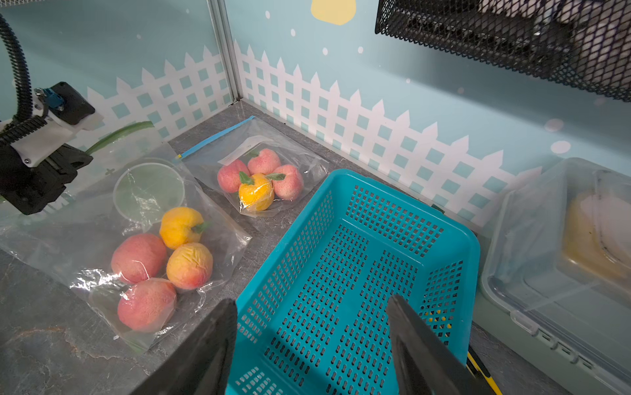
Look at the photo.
How far should you strafe to line up with the teal basket at pixel (340, 260)? Tell me briefly. Answer: About 5.6 cm to the right, I think.
What distance separates the teal basket at pixel (340, 260) from the camera? Tell me briefly. Answer: About 43.1 cm from the camera.
